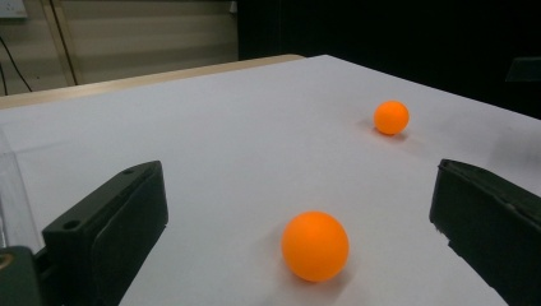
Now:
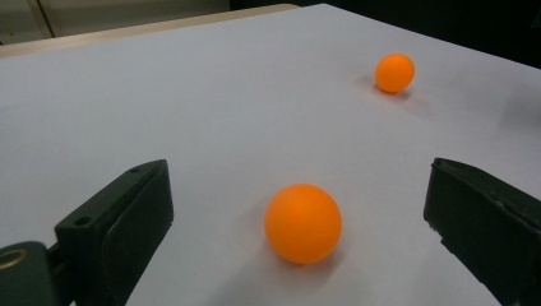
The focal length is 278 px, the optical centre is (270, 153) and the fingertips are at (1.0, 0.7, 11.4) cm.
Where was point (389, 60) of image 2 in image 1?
[386, 106]
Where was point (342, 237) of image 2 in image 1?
[350, 259]
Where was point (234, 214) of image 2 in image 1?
[252, 240]
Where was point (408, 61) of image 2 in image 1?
[404, 107]
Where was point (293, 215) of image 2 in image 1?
[307, 237]
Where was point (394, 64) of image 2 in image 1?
[391, 109]
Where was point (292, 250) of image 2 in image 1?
[306, 268]
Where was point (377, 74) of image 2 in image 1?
[375, 118]
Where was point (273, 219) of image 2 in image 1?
[289, 242]
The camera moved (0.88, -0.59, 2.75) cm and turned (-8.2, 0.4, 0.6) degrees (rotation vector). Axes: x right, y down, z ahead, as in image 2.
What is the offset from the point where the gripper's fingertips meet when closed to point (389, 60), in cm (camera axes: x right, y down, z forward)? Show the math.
Match in image 1: (386, 106)
Lens distortion: small
Without the rotation = (386, 106) rotated by (8.2, -0.4, -0.6) degrees = (387, 63)
Parallax in y = 63 - 60 = 3 px, too small to triangulate
Depth ~ 28.5 cm
Right of the camera = (x - centre x) * depth / focal length = (389 - 270) * 28.5 / 278 = 12.2 cm
Down from the camera = (y - centre y) * depth / focal length = (60 - 153) * 28.5 / 278 = -9.5 cm
From the fingertips = (right, down, depth) - fingertips = (12.2, -9.5, 28.5) - (1.0, 0.7, 11.4) = (11.2, -10.2, 17.1) cm
Between the fingers? no
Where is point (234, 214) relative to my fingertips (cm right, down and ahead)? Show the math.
Match in image 1: (252, 240)
Lens distortion: small
Without the rotation = (252, 240) rotated by (8.2, -0.4, -0.6) degrees = (251, 198)
Parallax in x = 251 - 234 = 17 px
Pixels from centre = 251 - 270 = -19 px
Depth = (focal length * move right - pixels from centre * move ahead) / parallax = (278 * 0.88 - (-19) * 2.75) / 17 = (244.64 - (-52.25)) / 17 = 296.89 / 17 = 17.5 cm
Right of the camera = (x - centre x) * depth / focal length = (234 - 270) * 17.5 / 278 = -2.3 cm
Down from the camera = (y - centre y) * depth / focal length = (214 - 153) * 17.5 / 278 = 3.8 cm
From the fingertips = (right, down, depth) - fingertips = (-2.3, 3.8, 17.5) - (1.0, 0.7, 11.4) = (-3.3, 3.1, 6.1) cm
Between the fingers? no
